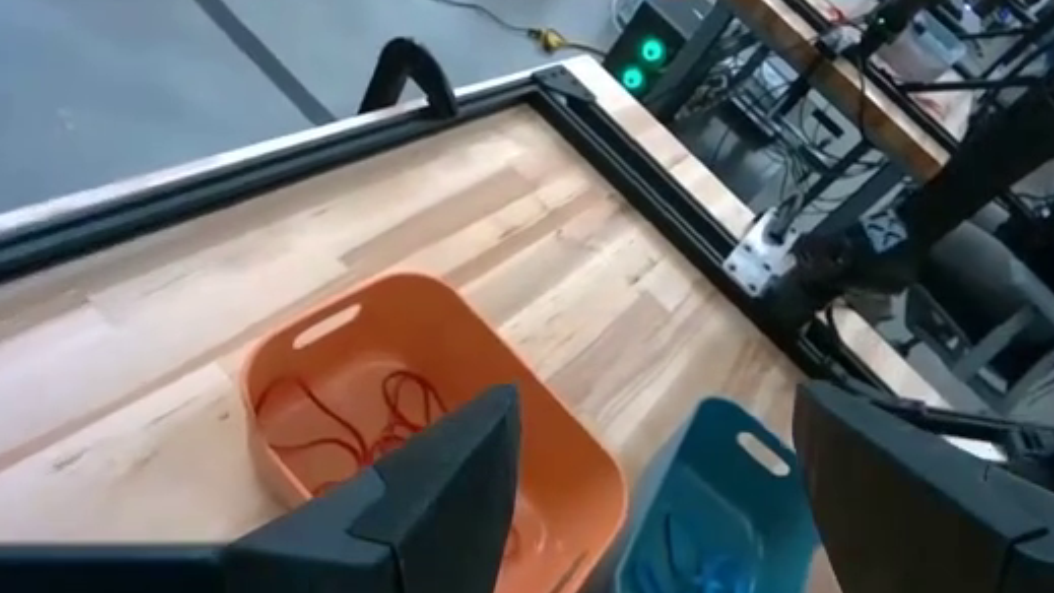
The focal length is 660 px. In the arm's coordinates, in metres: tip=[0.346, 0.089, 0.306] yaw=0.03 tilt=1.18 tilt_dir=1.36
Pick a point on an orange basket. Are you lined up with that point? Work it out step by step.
Orange basket: at (484, 362)
Where the gripper would land if lowered vertically: below the image
Error right in the image ≈ 0.046 m
Error up in the image ≈ 0.206 m
Image right, in the arm's axes = (cos(yaw), sin(yaw)) = (cos(0.03), sin(0.03)) = (1.000, 0.030)
Image up, in the arm's axes = (-sin(yaw), cos(yaw)) = (-0.030, 1.000)
Move = error right × image right + error up × image up = 0.046 × (1.000, 0.030) + 0.206 × (-0.030, 1.000) = (0.040, 0.207) m
Goal = tip + move = (0.346, 0.089) + (0.040, 0.207) = (0.386, 0.296) m
Length of the move = √(0.040² + 0.207²) = 0.211 m
Lined up (within 0.02 m)? 0.211 ≥ 0.02, so no
